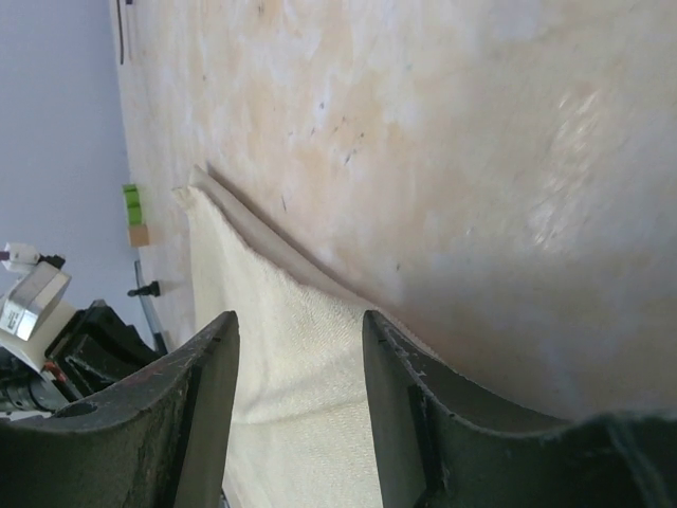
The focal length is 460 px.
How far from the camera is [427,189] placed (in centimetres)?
12.6

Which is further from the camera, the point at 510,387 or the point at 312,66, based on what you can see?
the point at 312,66

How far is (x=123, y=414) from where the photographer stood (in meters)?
0.067

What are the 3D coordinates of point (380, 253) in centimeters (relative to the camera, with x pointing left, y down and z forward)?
(-1.3, 0.0, 15.0)

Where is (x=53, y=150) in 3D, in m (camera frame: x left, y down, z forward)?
(0.447, -0.162, 0.688)

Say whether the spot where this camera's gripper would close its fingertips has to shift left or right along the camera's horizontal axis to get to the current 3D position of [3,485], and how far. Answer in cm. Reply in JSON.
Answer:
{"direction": "left", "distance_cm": 1.7}

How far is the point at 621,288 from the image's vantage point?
0.086 meters

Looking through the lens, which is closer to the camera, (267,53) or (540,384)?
(540,384)

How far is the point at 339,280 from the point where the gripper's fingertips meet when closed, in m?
0.033

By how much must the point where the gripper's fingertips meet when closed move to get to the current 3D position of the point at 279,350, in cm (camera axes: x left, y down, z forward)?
(1.7, 2.7, 7.8)

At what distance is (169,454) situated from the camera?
72mm

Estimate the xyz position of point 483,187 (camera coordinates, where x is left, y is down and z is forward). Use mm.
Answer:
(-34, -15, 109)

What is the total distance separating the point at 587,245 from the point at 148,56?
1.494 ft

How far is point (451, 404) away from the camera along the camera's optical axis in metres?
0.077

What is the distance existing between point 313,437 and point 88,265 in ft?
2.387

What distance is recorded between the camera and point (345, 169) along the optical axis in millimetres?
160

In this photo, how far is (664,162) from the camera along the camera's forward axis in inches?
3.01

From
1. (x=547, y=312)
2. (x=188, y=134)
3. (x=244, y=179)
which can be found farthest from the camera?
(x=188, y=134)

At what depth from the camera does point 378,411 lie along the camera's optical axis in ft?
0.397

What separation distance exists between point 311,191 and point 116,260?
75.3 cm

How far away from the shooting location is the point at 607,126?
0.272 ft

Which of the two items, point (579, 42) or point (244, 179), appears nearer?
point (579, 42)

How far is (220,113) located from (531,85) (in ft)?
0.695

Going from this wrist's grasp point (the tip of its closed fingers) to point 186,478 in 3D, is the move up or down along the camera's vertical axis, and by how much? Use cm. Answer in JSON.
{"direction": "down", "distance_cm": 2.0}

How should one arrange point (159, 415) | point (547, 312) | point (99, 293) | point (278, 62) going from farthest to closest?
point (99, 293) > point (278, 62) > point (547, 312) > point (159, 415)

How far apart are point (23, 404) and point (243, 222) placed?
0.902 ft
